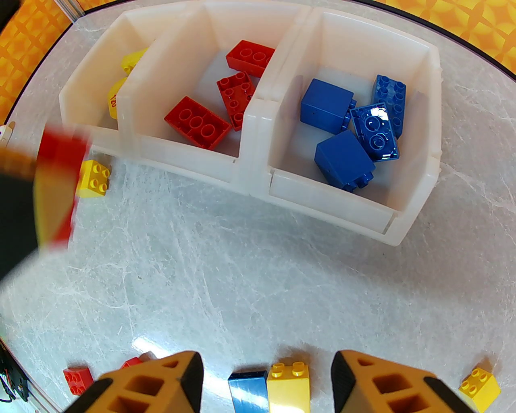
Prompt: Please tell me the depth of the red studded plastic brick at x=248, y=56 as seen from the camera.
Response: 236 millimeters

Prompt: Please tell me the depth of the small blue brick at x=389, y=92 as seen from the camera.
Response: 213 millimeters

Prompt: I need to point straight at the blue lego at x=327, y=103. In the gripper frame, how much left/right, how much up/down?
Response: right 53 millimeters / up 77 millimeters

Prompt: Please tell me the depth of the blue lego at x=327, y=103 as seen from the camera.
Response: 204 millimeters

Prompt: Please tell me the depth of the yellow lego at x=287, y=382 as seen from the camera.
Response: 173 millimeters

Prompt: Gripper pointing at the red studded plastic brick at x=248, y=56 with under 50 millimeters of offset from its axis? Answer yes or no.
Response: no

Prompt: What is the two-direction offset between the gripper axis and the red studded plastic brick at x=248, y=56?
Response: left 15 millimeters / up 125 millimeters

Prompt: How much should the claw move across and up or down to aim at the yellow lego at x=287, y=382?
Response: right 18 millimeters / down 100 millimeters

